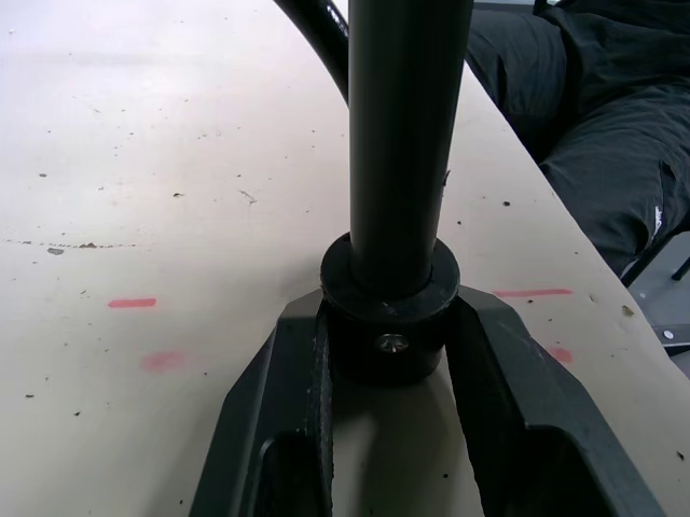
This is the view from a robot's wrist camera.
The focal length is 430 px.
Q1. Find which of the surface at <404, 120> and the surface at <523, 59> lies farther from the camera.
A1. surface at <523, 59>

Q2. how far away is the surface at <595, 437> from the camera in this shot
(Unit: inches) Number only.
A2. 2.3

Q3. Guess how far the surface at <524, 84> is from the lens. (Unit: inches) Number only.
A3. 25.9

Q4. How far off is the surface at <623, 39> from the surface at <524, 84> (inches)? Number only.
A4. 6.8

